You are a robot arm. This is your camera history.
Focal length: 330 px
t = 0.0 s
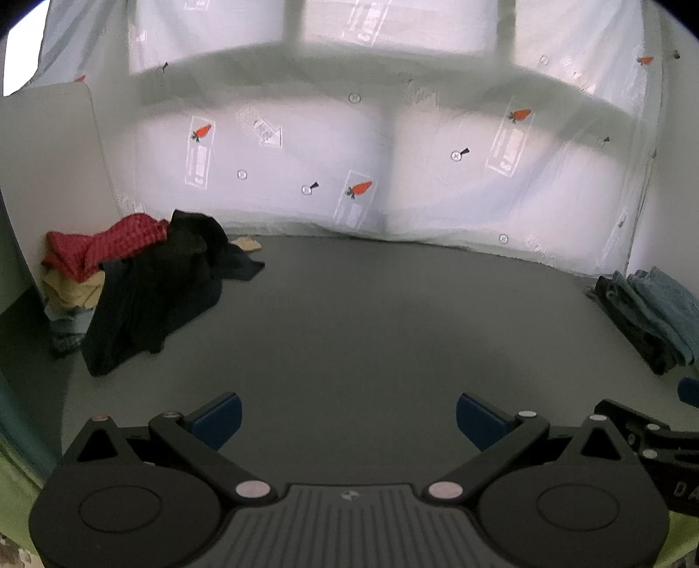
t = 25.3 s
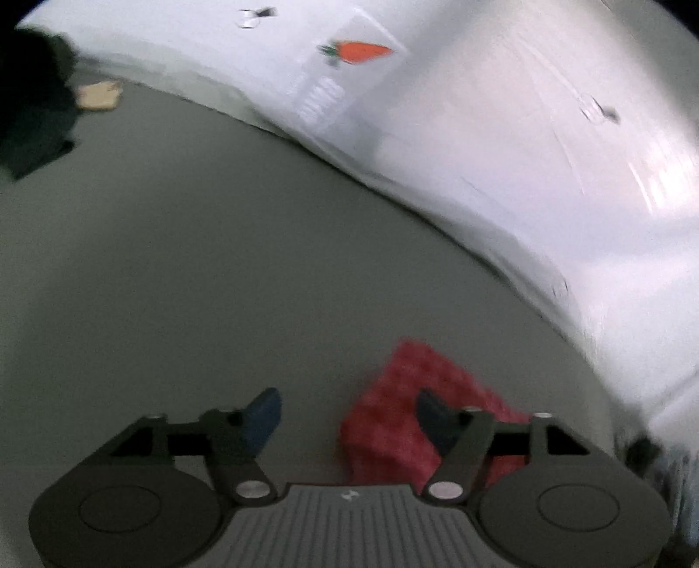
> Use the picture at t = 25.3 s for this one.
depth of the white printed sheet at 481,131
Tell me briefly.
The camera is 308mm from the white printed sheet at 481,131.
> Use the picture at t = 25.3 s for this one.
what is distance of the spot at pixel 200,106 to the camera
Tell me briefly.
Maybe 343mm.
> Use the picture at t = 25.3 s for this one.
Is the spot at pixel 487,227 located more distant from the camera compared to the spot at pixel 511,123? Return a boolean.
true
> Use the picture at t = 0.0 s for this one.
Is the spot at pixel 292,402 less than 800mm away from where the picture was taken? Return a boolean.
true
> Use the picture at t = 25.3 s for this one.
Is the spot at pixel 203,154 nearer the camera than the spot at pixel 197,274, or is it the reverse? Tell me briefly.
The spot at pixel 197,274 is closer.
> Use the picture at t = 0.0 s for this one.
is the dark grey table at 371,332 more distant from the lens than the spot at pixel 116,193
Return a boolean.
false
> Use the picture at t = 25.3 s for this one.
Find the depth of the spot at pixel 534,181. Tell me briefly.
Roughly 333mm.
